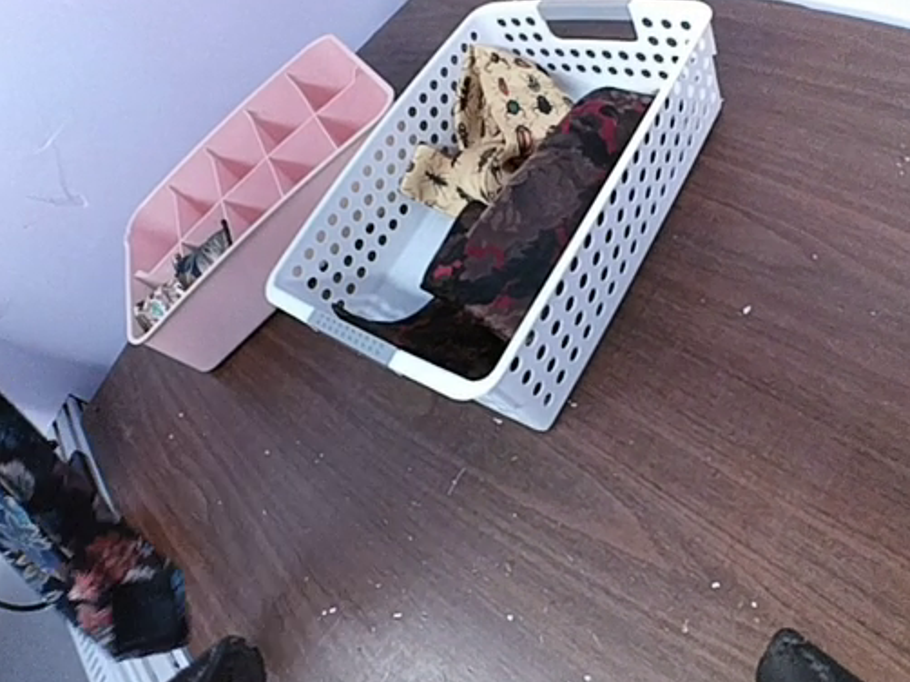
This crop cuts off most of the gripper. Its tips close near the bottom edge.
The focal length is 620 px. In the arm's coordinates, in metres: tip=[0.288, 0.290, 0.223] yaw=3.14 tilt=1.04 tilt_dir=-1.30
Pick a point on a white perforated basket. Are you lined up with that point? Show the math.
White perforated basket: at (367, 243)
Where the gripper would land if lowered straight down: (697, 678)
Error right in the picture ≈ -0.190 m
Error up in the picture ≈ 0.309 m
Picture right, in the arm's axes = (cos(yaw), sin(yaw)) = (cos(3.14), sin(3.14)) = (-1.000, 0.002)
Picture up, in the arm's axes = (-sin(yaw), cos(yaw)) = (-0.002, -1.000)
Move = error right × picture right + error up × picture up = -0.190 × (-1.000, 0.002) + 0.309 × (-0.002, -1.000) = (0.189, -0.309) m
Target = tip + move = (0.288, 0.290) + (0.189, -0.309) = (0.477, -0.019) m
Length of the move = √(0.189² + (-0.309)²) = 0.362 m
Lined up (within 0.02 m)? 0.362 ≥ 0.02, so no
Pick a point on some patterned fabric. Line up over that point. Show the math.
Patterned fabric: at (104, 570)
Where the gripper would land if lowered straight down: (697, 678)
Error right in the picture ≈ -0.329 m
Error up in the picture ≈ 0.052 m
Picture right, in the arm's axes = (cos(yaw), sin(yaw)) = (cos(3.14), sin(3.14)) = (-1.000, 0.002)
Picture up, in the arm's axes = (-sin(yaw), cos(yaw)) = (-0.002, -1.000)
Move = error right × picture right + error up × picture up = -0.329 × (-1.000, 0.002) + 0.052 × (-0.002, -1.000) = (0.329, -0.053) m
Target = tip + move = (0.288, 0.290) + (0.329, -0.053) = (0.617, 0.237) m
Length of the move = √(0.329² + (-0.053)²) = 0.333 m
Lined up before moving (within 0.02 m)? 0.333 ≥ 0.02, so no
